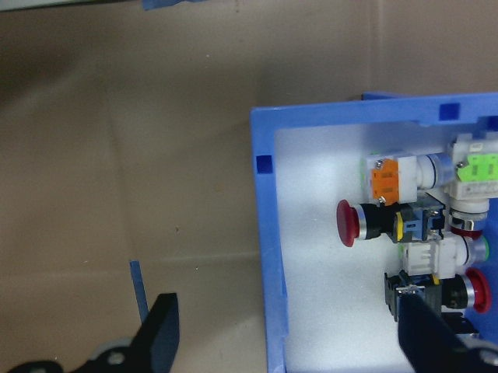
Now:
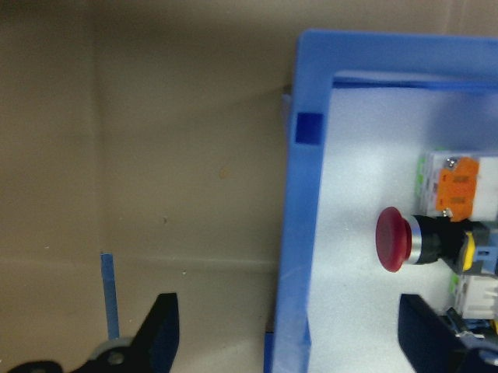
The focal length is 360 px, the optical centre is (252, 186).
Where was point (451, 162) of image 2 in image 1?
[379, 163]
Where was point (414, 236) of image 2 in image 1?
[360, 220]
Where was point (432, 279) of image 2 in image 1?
[384, 249]
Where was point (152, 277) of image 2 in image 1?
[171, 274]
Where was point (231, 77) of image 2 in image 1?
[215, 114]
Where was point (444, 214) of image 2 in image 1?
[380, 200]
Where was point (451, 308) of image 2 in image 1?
[402, 269]
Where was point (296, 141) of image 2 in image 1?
[258, 172]
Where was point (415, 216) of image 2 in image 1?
[361, 204]
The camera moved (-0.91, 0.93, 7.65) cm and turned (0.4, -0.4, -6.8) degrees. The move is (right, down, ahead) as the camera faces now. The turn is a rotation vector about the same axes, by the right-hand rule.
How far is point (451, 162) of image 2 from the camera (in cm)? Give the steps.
Same point in image 1: (379, 163)
Lens distortion: small
Corrected for the turn = (379, 163) rotated by (-0.4, 0.4, 6.8) degrees = (383, 181)
Parallax in x = 383 - 451 = -68 px
Pixels from centre = 383 - 252 = 131 px
Depth = (focal length · move right - pixels from centre · move ahead) / parallax = (360 · (-0.91) - 131 · 7.65) / (-68) = (-327.6 - 1002.15) / (-68) = -1329.75 / (-68) = 19.6 cm
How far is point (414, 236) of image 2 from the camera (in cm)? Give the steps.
Same point in image 1: (360, 220)
Lens distortion: small
Corrected for the turn = (360, 220) rotated by (-0.4, 0.4, 6.8) degrees = (358, 235)
Parallax in x = 358 - 414 = -56 px
Pixels from centre = 358 - 252 = 106 px
Depth = (focal length · move right - pixels from centre · move ahead) / parallax = (360 · (-0.91) - 106 · 7.65) / (-56) = (-327.6 - 810.9) / (-56) = -1138.5 / (-56) = 20.3 cm
